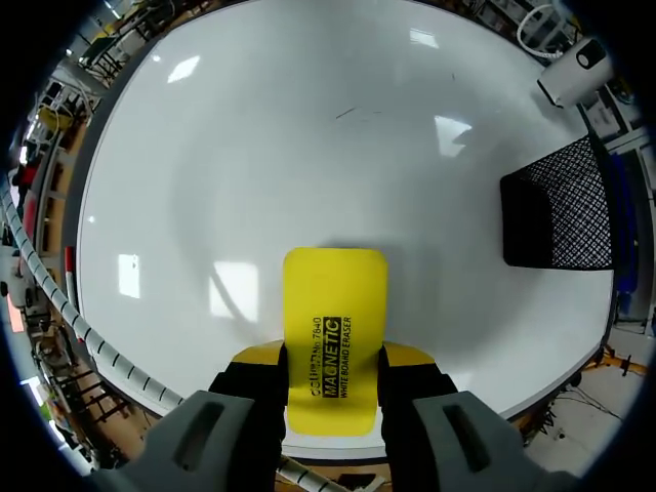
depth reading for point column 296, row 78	13cm
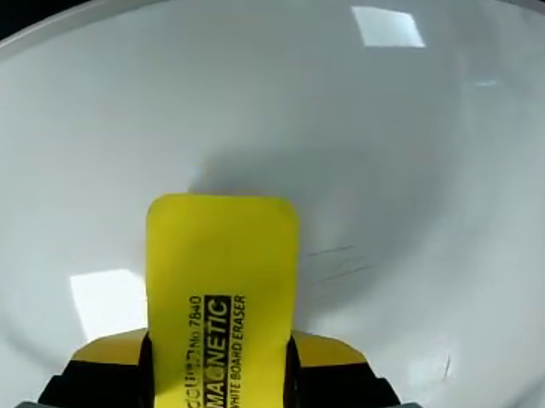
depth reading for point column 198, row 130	13cm
